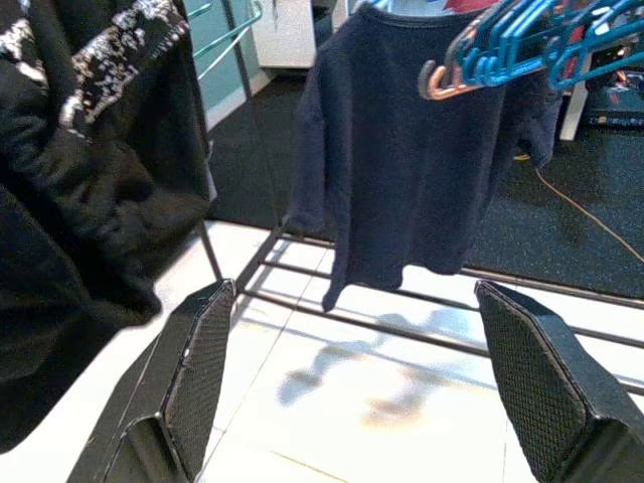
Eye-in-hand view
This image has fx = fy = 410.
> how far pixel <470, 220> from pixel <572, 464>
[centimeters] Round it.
~61 cm
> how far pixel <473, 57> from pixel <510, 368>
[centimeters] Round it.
~35 cm
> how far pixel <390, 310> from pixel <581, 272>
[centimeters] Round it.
~52 cm
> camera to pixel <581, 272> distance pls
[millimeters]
~1061 mm
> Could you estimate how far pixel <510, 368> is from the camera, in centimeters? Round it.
~9 cm
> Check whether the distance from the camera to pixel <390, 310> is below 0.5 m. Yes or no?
No
